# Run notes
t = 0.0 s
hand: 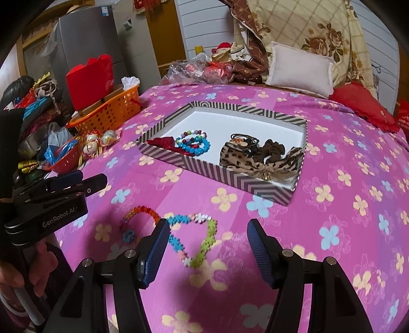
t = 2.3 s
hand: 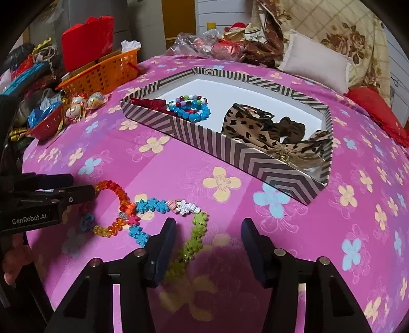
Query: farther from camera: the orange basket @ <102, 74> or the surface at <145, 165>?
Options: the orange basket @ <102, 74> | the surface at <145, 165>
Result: the orange basket @ <102, 74>
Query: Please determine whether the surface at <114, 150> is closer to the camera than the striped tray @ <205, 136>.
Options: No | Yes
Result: No
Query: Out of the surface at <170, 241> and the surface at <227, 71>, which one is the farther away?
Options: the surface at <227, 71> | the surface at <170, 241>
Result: the surface at <227, 71>
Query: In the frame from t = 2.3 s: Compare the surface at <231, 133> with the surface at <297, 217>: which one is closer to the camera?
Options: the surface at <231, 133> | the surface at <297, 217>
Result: the surface at <297, 217>
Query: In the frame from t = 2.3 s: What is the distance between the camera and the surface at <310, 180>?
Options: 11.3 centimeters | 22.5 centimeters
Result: 11.3 centimeters
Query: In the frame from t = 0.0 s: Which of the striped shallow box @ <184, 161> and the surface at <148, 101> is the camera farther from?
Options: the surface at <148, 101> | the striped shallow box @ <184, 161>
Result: the surface at <148, 101>
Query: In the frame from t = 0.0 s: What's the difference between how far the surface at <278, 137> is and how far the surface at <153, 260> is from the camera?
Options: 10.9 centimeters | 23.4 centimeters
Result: 23.4 centimeters
